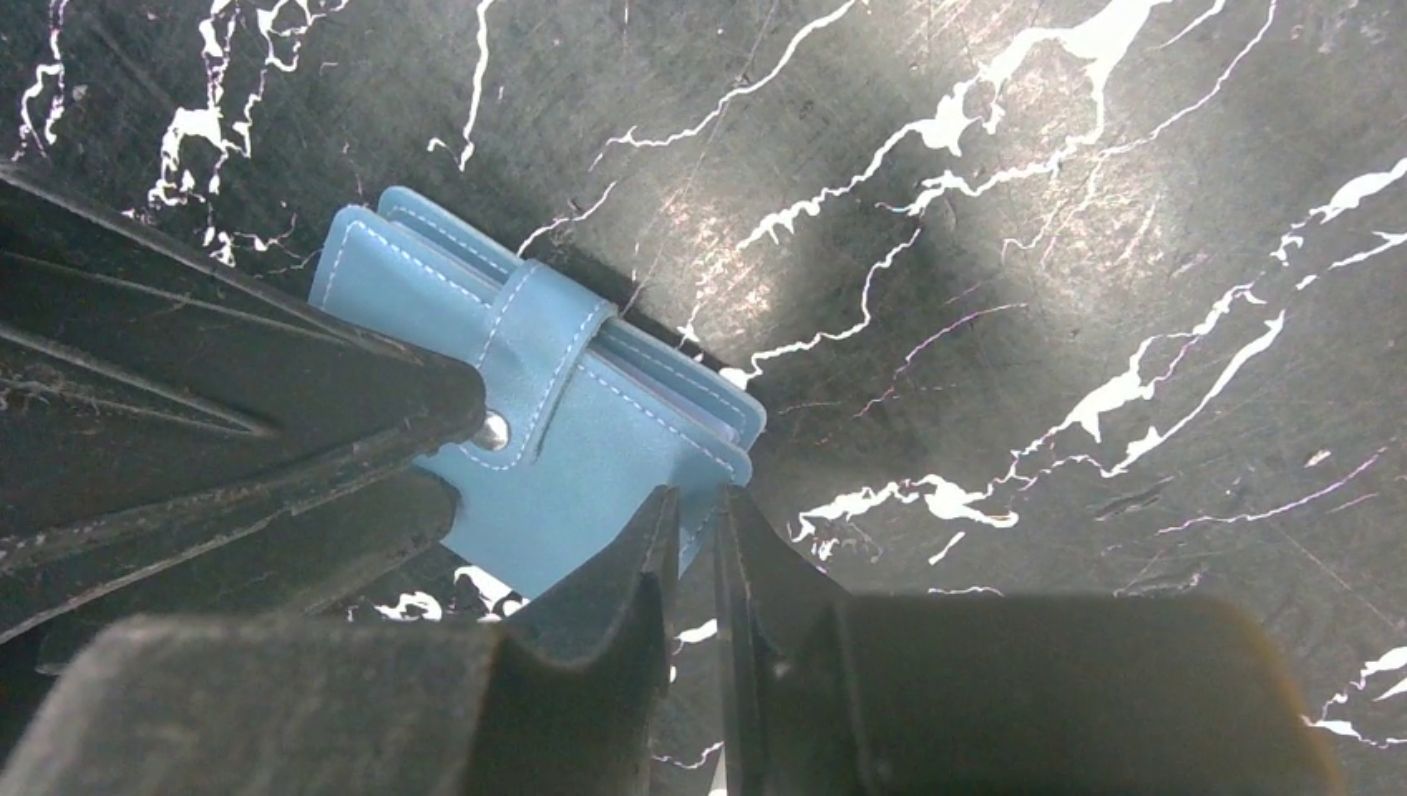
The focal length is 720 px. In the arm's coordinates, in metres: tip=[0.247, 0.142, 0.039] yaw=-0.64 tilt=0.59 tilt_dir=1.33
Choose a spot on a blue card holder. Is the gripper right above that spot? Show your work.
Blue card holder: pixel (623, 422)
Going straight down, the gripper lands at: (701, 486)
Error right in the image ≈ -0.017 m
Error up in the image ≈ 0.013 m
Image right, in the arm's axes = (cos(yaw), sin(yaw)) = (cos(-0.64), sin(-0.64)) = (0.802, -0.597)
Image up, in the arm's axes = (-sin(yaw), cos(yaw)) = (0.597, 0.802)
Move = error right * image right + error up * image up = -0.017 * (0.802, -0.597) + 0.013 * (0.597, 0.802) = (-0.006, 0.021) m
Target = tip + move = (0.247, 0.142) + (-0.006, 0.021) = (0.241, 0.163) m
Distance to move = sqrt((-0.006)^2 + 0.021^2) = 0.022 m
Lined up (within 0.02 m)? 0.022 >= 0.02, so no
